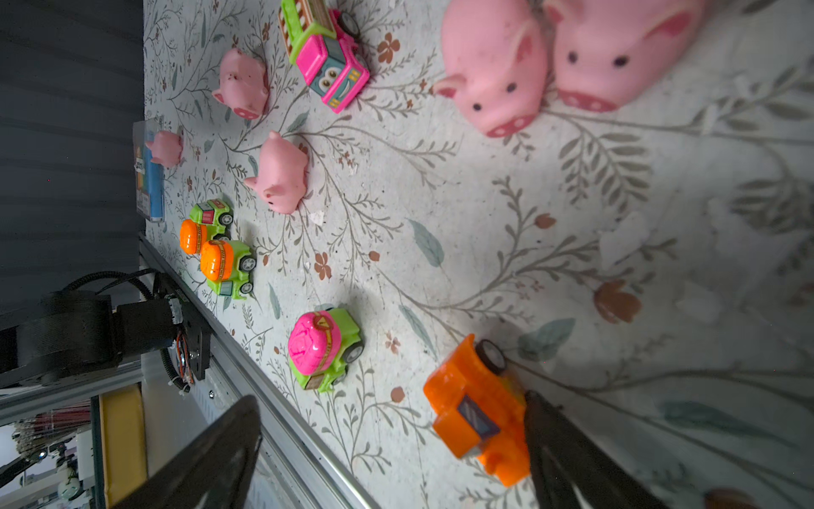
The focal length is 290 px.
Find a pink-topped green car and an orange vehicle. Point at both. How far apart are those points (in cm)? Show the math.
Pink-topped green car: at (326, 345), depth ~ 14.6 cm
Orange vehicle: at (476, 398), depth ~ 9.4 cm
Offset across the image ~ 6.1 cm
Depth offset = 14.6 - 9.4 = 5.2 cm
Distance = sqrt(offset across the image**2 + depth offset**2) = sqrt(6.1**2 + 5.2**2) = 8.0 cm
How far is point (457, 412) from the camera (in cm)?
9.1
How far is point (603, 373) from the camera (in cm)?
9.4
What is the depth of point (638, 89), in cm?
7.7
